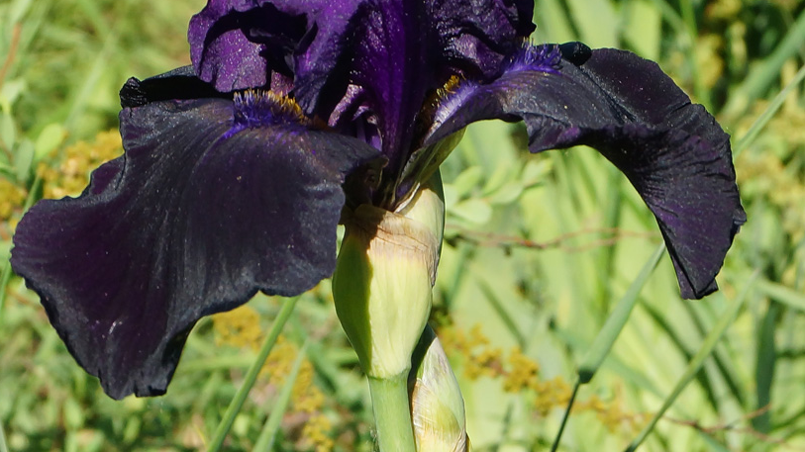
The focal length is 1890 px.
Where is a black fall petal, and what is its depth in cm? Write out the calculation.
Location: (184, 230)
Edge pixels: (51, 319), (348, 136)
Apparent size = √((348 − 51)² + (319 − 136)²) = 349 px
Physical size ≈ 6.4 cm
Depth = focal length × physical size ÷ apparent size = 1890 × 6.4 ÷ 349 = 34.7 cm
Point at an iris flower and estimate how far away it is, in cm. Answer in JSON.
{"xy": [351, 74], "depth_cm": 38.2}
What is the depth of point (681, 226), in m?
0.383
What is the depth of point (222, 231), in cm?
34.3
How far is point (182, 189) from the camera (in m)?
0.356
